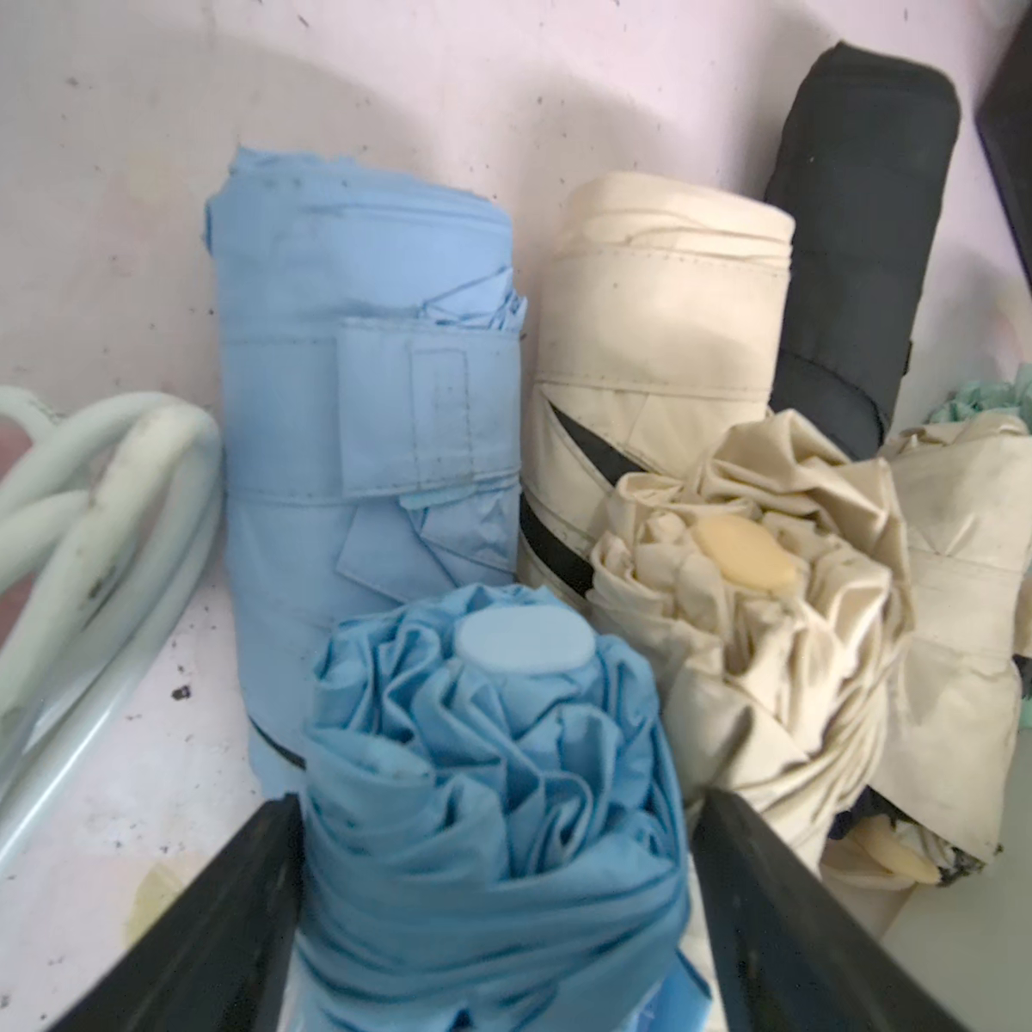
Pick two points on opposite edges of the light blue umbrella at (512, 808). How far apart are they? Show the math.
Physical size ≈ 5.0 cm
Edge pixels: (302, 808), (681, 808)
Size in pixels = 681 - 302 = 379 px
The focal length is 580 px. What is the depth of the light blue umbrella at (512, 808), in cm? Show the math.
Depth = focal length · physical size / size in pixels = 580 · 5.0 / 379 = 7.7 cm
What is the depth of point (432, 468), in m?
0.11
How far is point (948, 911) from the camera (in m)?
0.21
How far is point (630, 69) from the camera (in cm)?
17.3
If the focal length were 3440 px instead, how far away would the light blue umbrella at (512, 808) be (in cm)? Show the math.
Depth = focal length · physical size / size in pixels = 3440 · 5.0 / 379 = 45.4 cm
